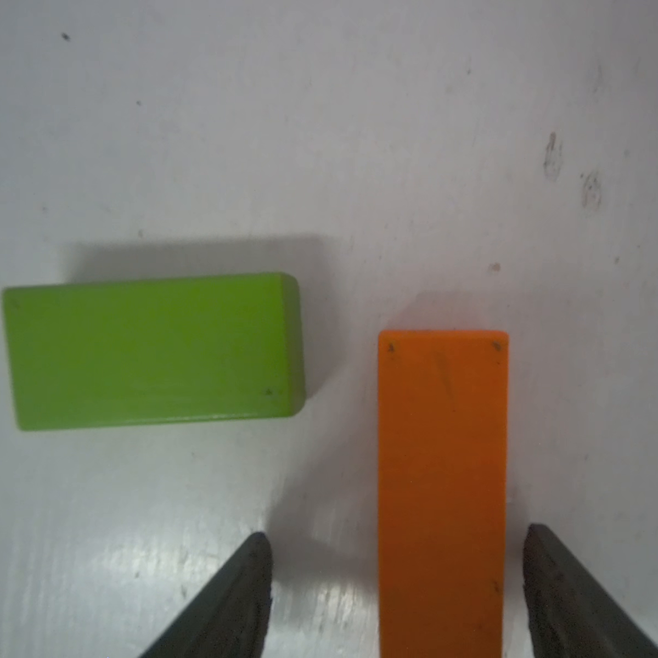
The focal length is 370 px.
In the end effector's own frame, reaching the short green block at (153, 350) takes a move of 50 millimeters to the left, 50 millimeters up and 7 millimeters forward.
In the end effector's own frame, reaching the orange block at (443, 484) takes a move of 12 millimeters to the right, 26 millimeters up and 4 millimeters back.
